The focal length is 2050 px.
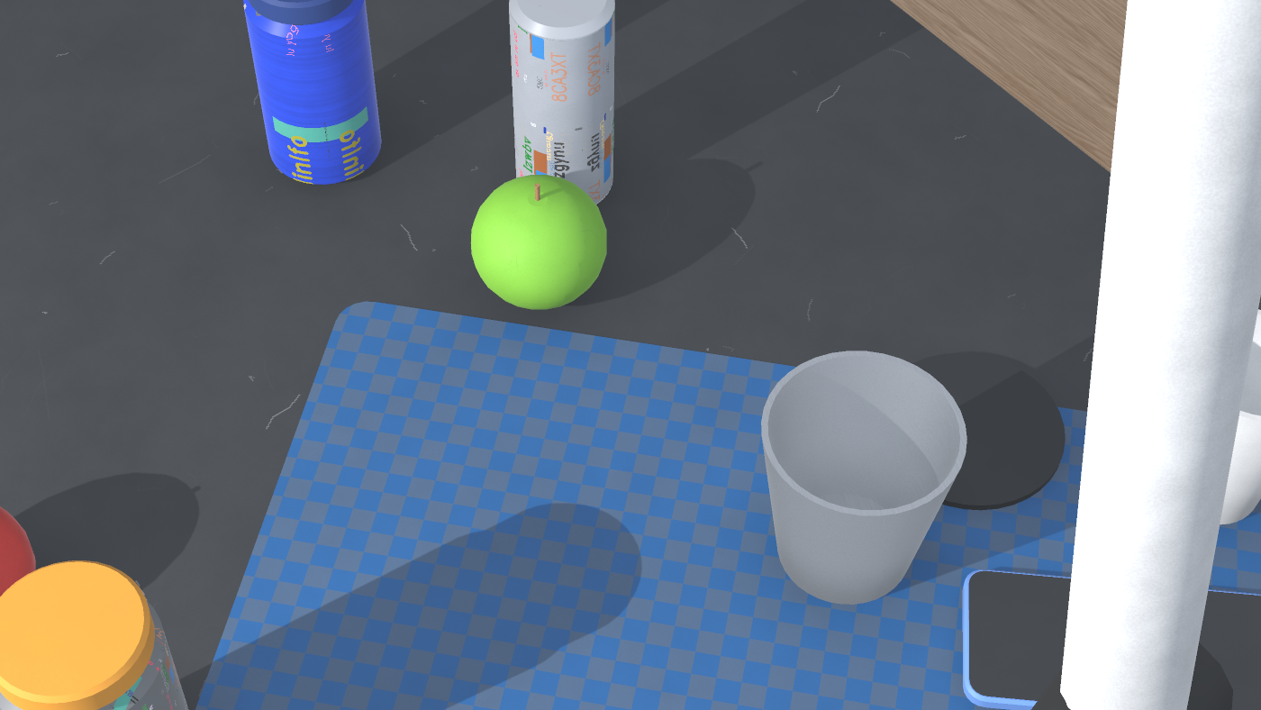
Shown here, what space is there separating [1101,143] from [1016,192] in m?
1.294

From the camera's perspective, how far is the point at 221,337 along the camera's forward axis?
3.459 ft

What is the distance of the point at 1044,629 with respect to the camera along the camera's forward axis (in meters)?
0.942

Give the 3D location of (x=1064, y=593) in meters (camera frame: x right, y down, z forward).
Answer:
(0.202, 0.111, 0.954)

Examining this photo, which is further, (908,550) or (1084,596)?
(908,550)

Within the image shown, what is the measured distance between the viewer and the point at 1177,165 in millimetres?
524

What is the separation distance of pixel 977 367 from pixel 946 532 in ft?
0.332

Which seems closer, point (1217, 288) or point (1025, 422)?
point (1217, 288)

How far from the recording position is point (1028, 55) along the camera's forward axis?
2.458 metres

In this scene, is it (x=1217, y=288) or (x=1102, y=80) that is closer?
(x=1217, y=288)

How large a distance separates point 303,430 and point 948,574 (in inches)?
12.75

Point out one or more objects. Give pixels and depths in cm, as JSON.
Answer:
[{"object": "can", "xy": [564, 90], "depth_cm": 103.5}]

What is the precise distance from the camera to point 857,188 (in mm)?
1126

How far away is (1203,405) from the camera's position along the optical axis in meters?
0.587

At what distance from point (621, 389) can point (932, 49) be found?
0.312m

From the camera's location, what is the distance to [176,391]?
1032 millimetres

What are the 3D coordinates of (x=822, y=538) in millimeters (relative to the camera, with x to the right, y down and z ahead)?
(85, 81, 905)

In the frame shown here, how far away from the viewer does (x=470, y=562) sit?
3.182 ft
